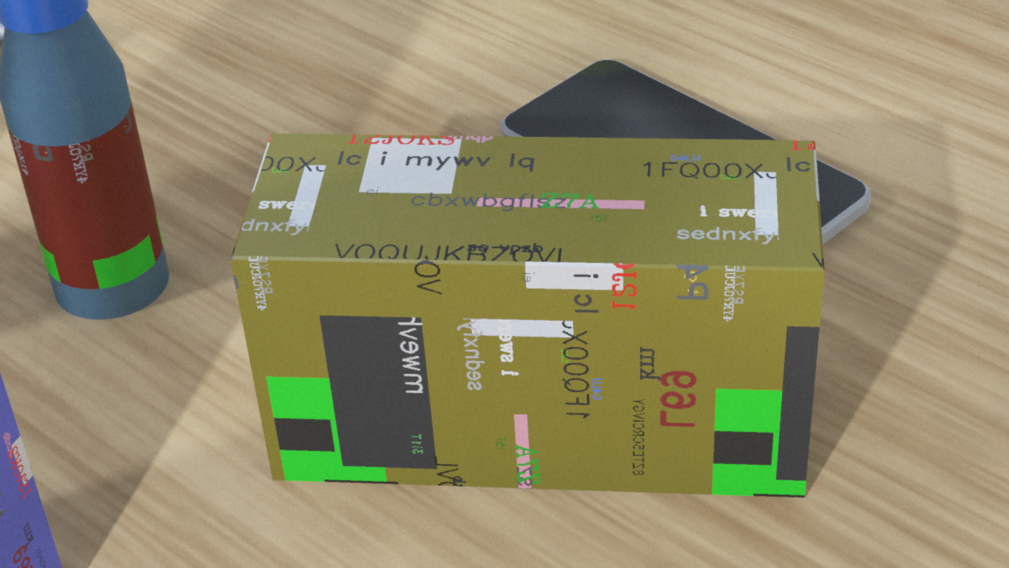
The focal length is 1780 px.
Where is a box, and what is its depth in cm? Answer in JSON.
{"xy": [535, 311], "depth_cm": 53.3}
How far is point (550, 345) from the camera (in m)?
0.542
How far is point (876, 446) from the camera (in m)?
0.592
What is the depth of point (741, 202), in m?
0.539
